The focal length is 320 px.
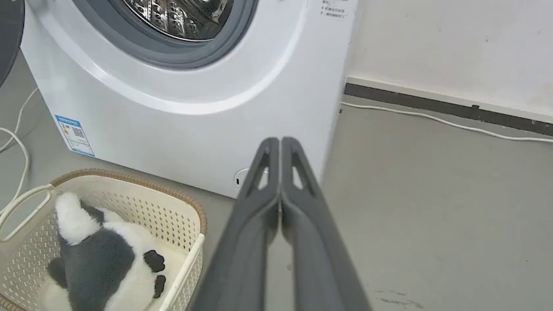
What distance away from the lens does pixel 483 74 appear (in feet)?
2.883

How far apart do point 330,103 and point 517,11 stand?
0.654 m

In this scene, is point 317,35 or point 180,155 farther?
point 180,155

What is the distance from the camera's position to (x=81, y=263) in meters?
0.489

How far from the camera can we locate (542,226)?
0.717m

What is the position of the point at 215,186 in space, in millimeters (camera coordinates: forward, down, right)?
(677, 62, -127)

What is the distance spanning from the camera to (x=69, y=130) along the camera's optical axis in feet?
2.321

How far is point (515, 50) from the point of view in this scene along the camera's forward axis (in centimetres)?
81.2

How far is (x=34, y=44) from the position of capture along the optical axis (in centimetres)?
55.8

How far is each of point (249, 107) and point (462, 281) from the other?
0.518m

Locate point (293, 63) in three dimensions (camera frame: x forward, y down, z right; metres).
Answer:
(0.430, -0.126, 0.023)

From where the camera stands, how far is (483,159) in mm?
863

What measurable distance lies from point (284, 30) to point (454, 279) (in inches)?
21.89

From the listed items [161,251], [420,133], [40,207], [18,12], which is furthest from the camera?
[420,133]

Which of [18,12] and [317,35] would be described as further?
[18,12]

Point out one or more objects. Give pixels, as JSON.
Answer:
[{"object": "white cable", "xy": [27, 159]}]

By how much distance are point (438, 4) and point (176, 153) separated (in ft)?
2.418

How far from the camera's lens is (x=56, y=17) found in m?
0.523
